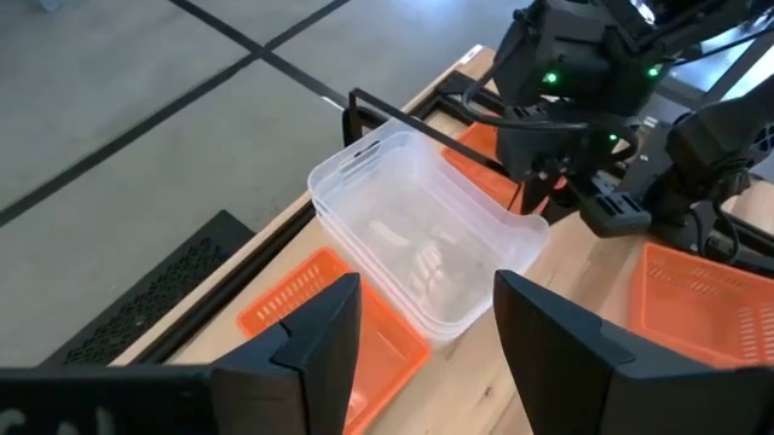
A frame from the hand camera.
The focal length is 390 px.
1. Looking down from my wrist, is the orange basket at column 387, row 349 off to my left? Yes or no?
Yes
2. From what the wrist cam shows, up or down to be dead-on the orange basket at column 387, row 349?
To aim directly at the orange basket at column 387, row 349, the end effector must shift, in its own camera frame, down.
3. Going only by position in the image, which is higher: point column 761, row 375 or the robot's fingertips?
In the image, the robot's fingertips appear higher than point column 761, row 375.
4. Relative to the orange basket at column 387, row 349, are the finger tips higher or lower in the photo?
In the photo, the finger tips appear higher than the orange basket at column 387, row 349.
